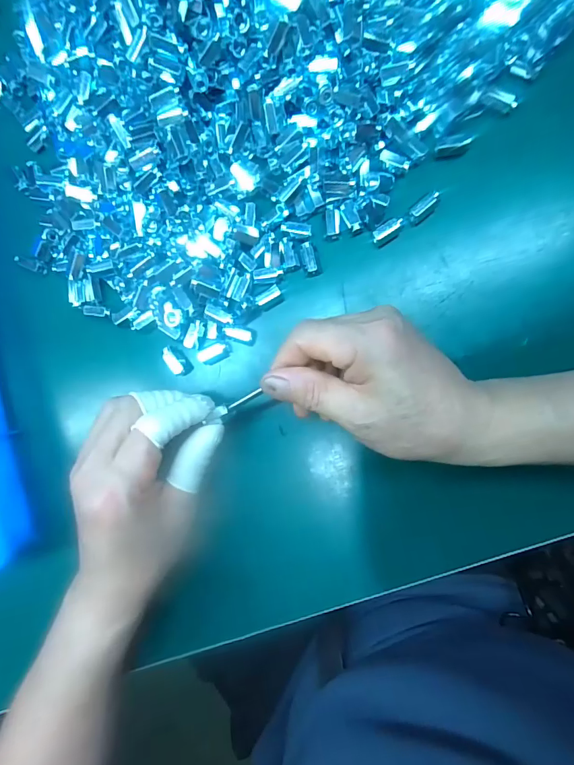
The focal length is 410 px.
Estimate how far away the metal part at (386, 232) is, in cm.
28.4
